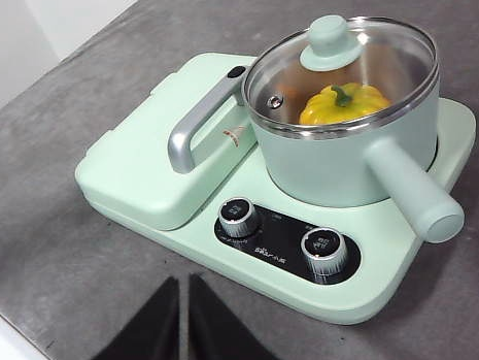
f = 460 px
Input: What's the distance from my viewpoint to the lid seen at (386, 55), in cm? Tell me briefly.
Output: Estimated at 39.4 centimeters.
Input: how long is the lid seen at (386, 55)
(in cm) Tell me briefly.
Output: around 15.3 centimeters
